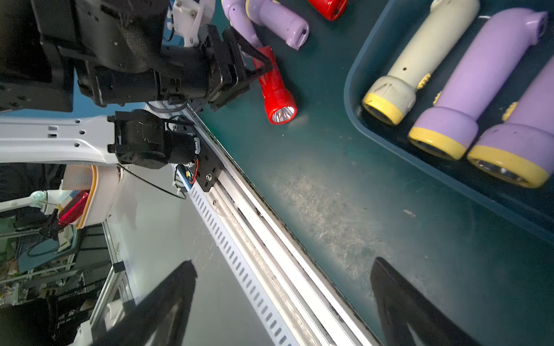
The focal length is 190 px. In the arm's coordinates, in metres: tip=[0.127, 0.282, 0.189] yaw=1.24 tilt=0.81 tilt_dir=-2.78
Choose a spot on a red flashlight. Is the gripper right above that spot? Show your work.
Red flashlight: pixel (280, 103)
Where the gripper would land: (357, 225)
Error right in the picture ≈ -0.089 m
Error up in the picture ≈ 0.154 m
Picture right, in the arm's axes = (cos(yaw), sin(yaw)) = (cos(1.24), sin(1.24)) = (0.325, 0.946)
Picture up, in the arm's axes = (-sin(yaw), cos(yaw)) = (-0.946, 0.325)
Move = error right · picture right + error up · picture up = -0.089 · (0.325, 0.946) + 0.154 · (-0.946, 0.325) = (-0.175, -0.034) m
New position = tip + move = (0.127, 0.282) + (-0.175, -0.034) = (-0.048, 0.248) m
Distance to move = √((-0.175)² + (-0.034)²) = 0.178 m
Lined up (within 0.02 m)? 0.178 ≥ 0.02, so no
